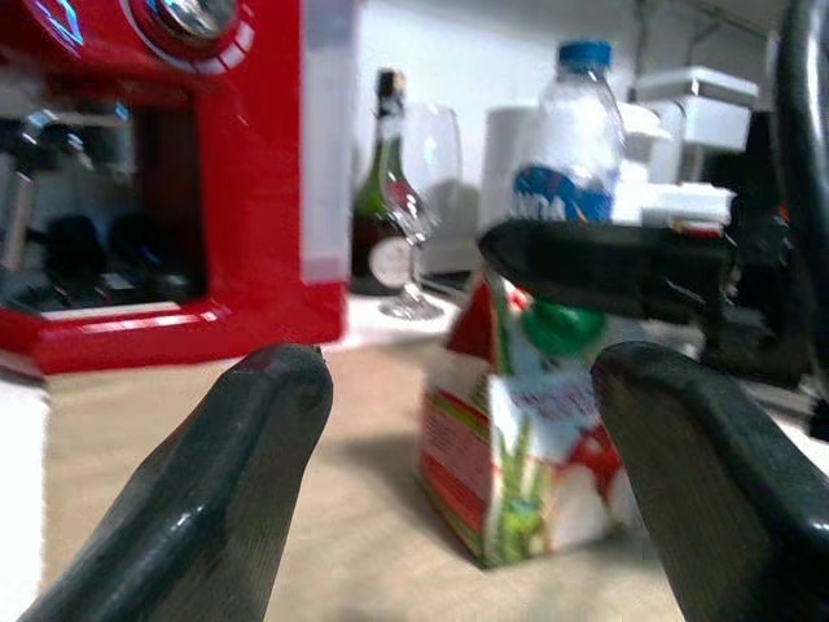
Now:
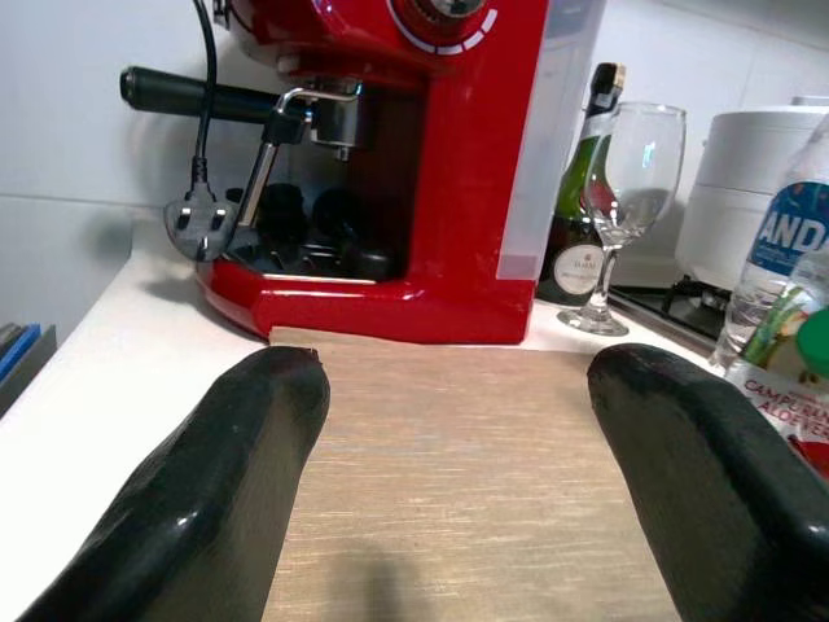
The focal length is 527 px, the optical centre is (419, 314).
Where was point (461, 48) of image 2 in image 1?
[222, 66]
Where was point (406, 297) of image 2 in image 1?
[213, 315]
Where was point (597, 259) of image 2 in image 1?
[406, 251]
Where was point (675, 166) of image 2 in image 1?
[454, 160]
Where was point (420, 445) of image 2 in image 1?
hidden
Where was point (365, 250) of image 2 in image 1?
[162, 274]
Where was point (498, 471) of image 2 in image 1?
hidden
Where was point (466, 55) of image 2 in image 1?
[229, 71]
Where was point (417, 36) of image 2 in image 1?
[173, 56]
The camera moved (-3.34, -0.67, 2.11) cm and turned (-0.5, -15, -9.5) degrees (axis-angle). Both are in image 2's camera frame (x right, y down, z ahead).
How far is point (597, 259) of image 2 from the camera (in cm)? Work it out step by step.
Same point in image 1: (406, 251)
Lens distortion: small
Corrected for the turn = (406, 251) rotated by (0.5, 15, 9.5) degrees = (557, 255)
Parallax in x = 557 - 597 = -40 px
Pixels from centre = 557 - 419 = 138 px
Depth = (focal length * move right - pixels from centre * move ahead) / parallax = (527 * (-3.34) - 138 * 2.11) / (-40) = (-1760.18 - 291.18) / (-40) = -2051.36 / (-40) = 51.3 cm
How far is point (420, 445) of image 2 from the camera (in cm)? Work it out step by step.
Same point in image 1: hidden, so can't triangulate
Estimated depth: about 24.8 cm
